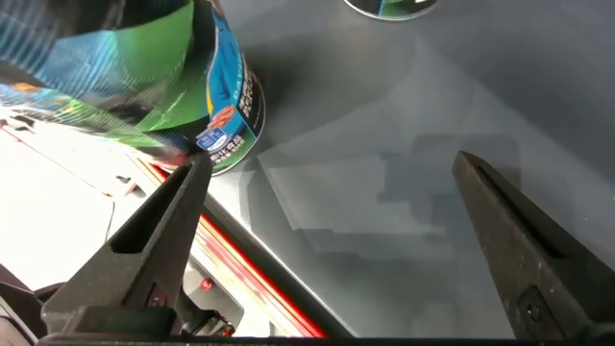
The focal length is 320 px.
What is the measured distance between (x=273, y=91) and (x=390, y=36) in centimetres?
7.0

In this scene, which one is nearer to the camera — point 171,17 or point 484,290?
point 171,17

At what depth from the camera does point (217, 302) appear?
744 millimetres

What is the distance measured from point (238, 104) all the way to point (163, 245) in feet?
0.22

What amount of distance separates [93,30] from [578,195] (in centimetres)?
19.6

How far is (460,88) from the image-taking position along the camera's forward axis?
16.2cm

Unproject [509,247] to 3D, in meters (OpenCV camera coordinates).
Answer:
(0.056, 0.021, 0.088)

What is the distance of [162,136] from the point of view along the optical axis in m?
0.11

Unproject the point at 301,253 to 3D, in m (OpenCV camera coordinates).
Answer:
(-0.003, 0.037, 0.147)

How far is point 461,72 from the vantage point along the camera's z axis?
6.45 inches

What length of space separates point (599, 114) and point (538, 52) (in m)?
0.04

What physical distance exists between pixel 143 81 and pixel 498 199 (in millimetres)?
106

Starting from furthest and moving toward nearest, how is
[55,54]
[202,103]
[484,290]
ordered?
[484,290]
[202,103]
[55,54]

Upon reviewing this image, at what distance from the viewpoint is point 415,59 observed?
166mm

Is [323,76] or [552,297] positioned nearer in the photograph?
[552,297]

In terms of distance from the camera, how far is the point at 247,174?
15.6 cm

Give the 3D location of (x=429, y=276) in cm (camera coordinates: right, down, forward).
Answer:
(5.5, 4.7, 14.4)

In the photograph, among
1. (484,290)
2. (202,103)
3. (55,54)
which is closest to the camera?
(55,54)

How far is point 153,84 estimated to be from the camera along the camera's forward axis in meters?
0.08

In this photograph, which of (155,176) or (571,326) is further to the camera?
(155,176)

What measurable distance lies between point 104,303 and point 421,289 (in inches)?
4.90

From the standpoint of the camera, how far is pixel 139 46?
75 millimetres

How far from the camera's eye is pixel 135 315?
0.06 meters
